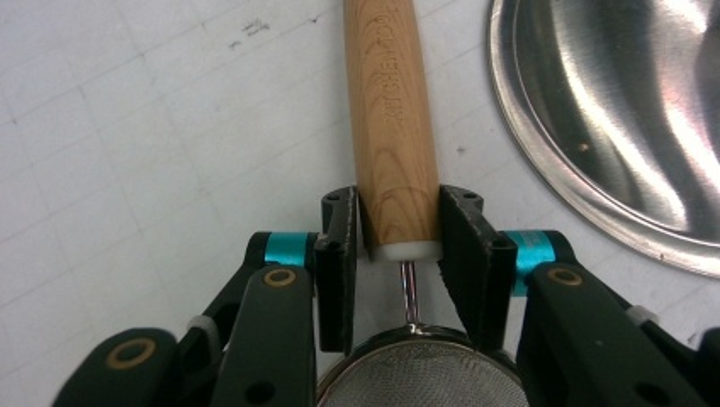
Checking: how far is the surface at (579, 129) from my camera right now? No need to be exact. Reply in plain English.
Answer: The camera is 11 cm from the surface at (579, 129).
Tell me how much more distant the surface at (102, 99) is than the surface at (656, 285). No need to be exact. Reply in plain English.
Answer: 2 cm behind.
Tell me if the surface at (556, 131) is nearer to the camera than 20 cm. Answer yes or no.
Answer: Yes.
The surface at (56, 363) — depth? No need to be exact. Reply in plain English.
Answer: About 11 cm.
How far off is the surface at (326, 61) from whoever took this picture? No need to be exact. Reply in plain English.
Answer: Estimated at 12 cm.
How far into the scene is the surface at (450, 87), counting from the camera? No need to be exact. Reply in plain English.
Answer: It's roughly 12 cm from the lens.
